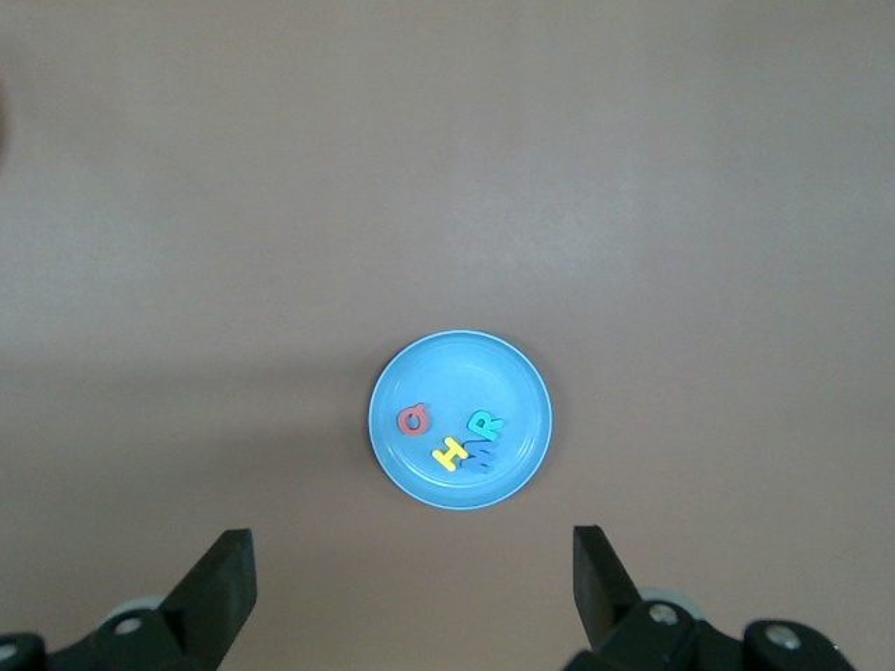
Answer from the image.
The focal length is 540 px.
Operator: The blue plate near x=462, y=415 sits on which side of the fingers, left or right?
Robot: right
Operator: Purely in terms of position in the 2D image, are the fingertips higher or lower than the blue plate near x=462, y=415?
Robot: lower
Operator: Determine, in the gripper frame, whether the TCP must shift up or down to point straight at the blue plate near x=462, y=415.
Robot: down
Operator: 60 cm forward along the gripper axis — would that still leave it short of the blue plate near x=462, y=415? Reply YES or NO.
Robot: NO
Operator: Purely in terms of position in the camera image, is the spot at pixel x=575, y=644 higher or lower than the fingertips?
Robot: lower
